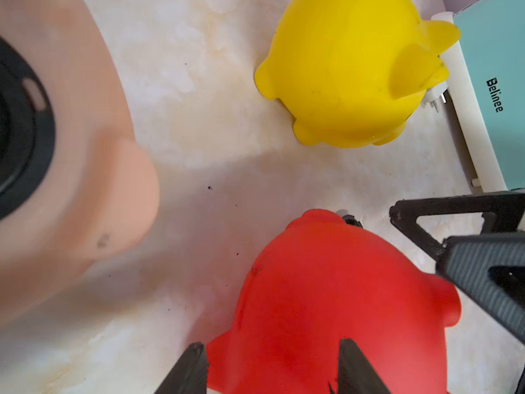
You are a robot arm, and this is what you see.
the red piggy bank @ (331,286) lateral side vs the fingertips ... right
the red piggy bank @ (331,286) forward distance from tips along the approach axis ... 26 mm
